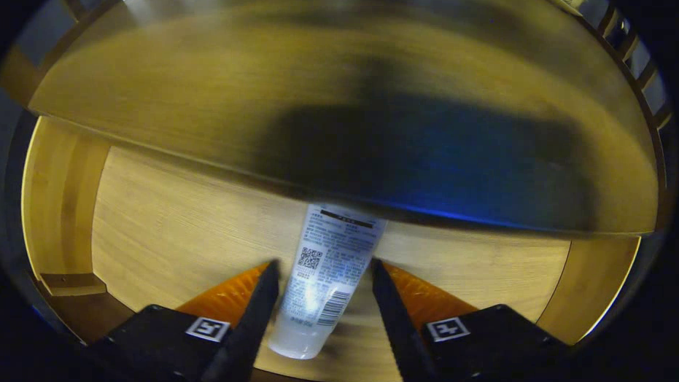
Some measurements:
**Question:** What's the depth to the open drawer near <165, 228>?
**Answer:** about 15.8 centimetres

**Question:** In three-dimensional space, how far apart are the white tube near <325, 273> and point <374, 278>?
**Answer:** about 3.5 centimetres

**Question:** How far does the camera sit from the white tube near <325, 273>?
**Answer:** about 14.3 centimetres

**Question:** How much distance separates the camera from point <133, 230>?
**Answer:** about 15.7 centimetres

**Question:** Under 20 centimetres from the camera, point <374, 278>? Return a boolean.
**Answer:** true

